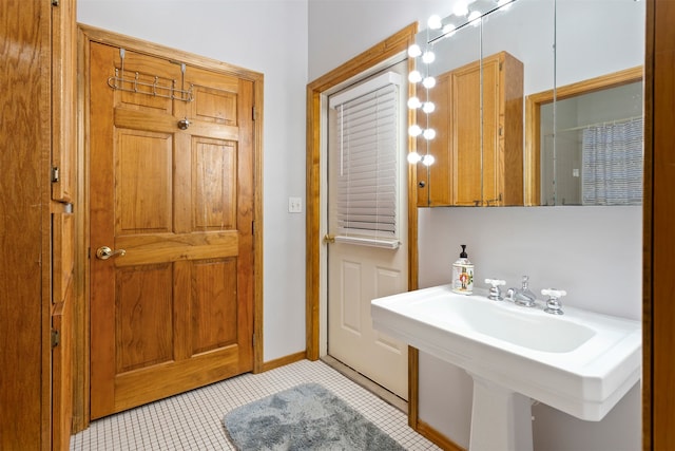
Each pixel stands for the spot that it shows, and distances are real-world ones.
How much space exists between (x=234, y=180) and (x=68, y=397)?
54.8 inches

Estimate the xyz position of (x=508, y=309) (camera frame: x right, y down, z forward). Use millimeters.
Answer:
(614, 302, 1229)

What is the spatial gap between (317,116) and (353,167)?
0.53 m

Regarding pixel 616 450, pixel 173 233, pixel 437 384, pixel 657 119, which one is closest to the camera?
pixel 657 119

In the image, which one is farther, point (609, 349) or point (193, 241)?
point (193, 241)

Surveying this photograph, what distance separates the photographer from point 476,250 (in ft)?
4.93

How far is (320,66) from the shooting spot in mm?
2471

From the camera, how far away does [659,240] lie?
1.29 ft

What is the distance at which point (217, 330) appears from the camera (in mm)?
2223

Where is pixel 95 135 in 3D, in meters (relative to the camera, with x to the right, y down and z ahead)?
(-1.27, -0.47, 1.79)

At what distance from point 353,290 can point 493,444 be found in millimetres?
1357

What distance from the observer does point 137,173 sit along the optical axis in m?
1.92

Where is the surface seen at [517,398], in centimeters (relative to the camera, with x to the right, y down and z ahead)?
(57, 55, 109)

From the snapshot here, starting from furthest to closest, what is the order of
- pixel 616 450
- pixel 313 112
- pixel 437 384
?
pixel 313 112, pixel 437 384, pixel 616 450

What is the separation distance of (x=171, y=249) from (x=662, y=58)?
2162mm

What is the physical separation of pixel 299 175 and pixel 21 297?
1.91 m

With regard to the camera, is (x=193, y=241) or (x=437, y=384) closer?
(x=437, y=384)

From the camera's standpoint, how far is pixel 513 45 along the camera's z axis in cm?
131

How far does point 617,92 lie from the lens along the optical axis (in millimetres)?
1053

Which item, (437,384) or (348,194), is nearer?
(437,384)

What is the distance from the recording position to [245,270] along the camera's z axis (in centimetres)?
231

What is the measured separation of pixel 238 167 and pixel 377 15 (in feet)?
4.07

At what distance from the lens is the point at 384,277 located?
2129 mm
